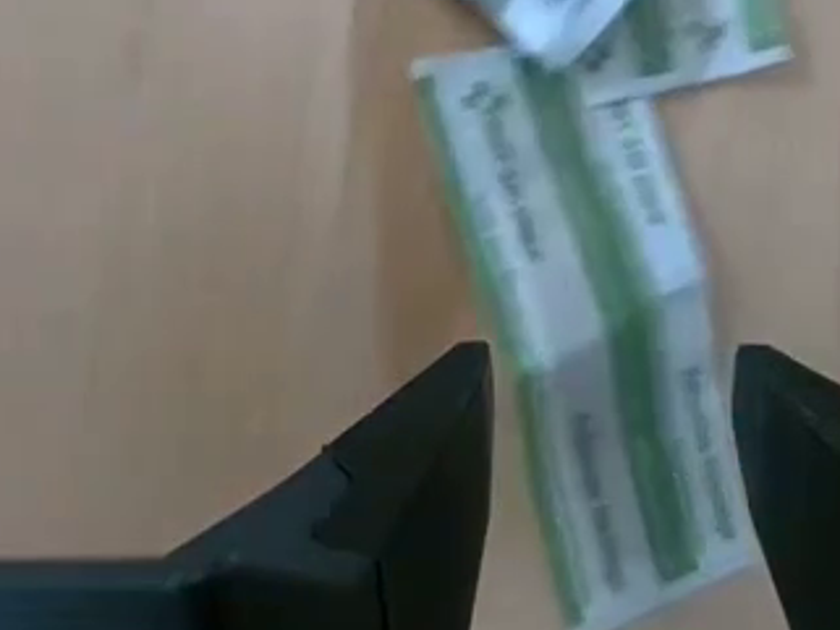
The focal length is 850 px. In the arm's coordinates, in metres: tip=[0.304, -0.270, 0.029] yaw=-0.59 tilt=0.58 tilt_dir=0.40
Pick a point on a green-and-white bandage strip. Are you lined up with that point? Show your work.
Green-and-white bandage strip: at (590, 330)
Going straight down, the gripper lands at: (573, 385)
Error right in the picture ≈ 0.003 m
Error up in the picture ≈ 0.008 m
Picture right, in the arm's axes = (cos(yaw), sin(yaw)) = (cos(-0.59), sin(-0.59)) = (0.831, -0.556)
Picture up, in the arm's axes = (-sin(yaw), cos(yaw)) = (0.556, 0.831)
Move = error right * picture right + error up * picture up = 0.003 * (0.831, -0.556) + 0.008 * (0.556, 0.831) = (0.007, 0.005) m
New position = tip + move = (0.304, -0.270) + (0.007, 0.005) = (0.311, -0.265) m
Distance to move = sqrt(0.007^2 + 0.005^2) = 0.009 m
Lined up (within 0.02 m)? 0.009 < 0.02, so yes
